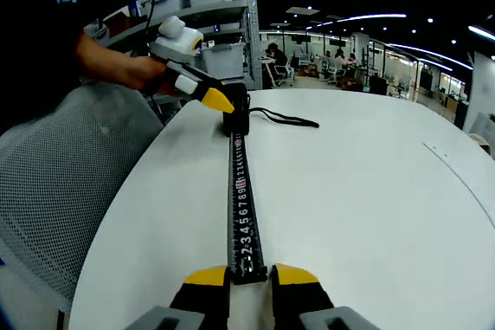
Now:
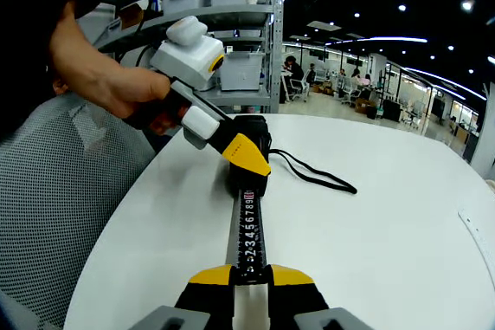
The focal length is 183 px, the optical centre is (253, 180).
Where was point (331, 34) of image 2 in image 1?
[311, 17]
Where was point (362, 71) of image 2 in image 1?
[345, 51]
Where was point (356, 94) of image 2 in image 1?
[341, 74]
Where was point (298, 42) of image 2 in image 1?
[278, 29]
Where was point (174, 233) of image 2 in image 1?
[188, 158]
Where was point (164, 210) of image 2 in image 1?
[179, 150]
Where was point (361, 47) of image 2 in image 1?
[342, 27]
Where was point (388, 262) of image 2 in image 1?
[346, 160]
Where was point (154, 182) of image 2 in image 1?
[168, 139]
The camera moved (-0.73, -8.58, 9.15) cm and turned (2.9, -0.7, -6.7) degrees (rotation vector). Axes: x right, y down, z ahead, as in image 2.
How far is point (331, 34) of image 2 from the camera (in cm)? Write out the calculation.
In image 1: (311, 17)
Lens distortion: too large to triangulate
Depth ≈ 417.0 cm
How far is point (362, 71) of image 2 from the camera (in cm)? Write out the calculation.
In image 1: (345, 51)
Lens distortion: too large to triangulate
Depth ≈ 448.0 cm
